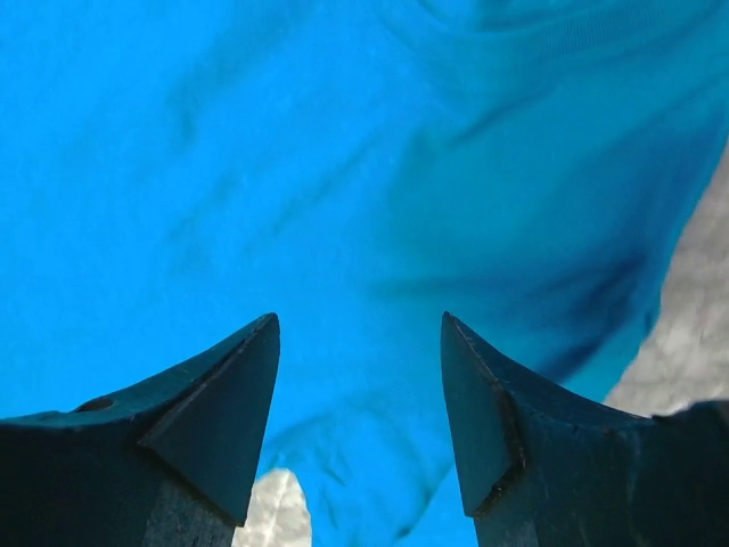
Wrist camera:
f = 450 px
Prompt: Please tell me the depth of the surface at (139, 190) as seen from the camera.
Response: The distance from the camera to the surface at (139, 190) is 8.7 inches.

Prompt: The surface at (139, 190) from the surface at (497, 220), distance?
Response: The Euclidean distance from the surface at (139, 190) to the surface at (497, 220) measures 6.8 inches.

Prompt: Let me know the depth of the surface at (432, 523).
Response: The estimated depth of the surface at (432, 523) from the camera is 8.9 inches.

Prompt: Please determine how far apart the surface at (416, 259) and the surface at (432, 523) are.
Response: The estimated distance from the surface at (432, 523) to the surface at (416, 259) is 5.4 inches.

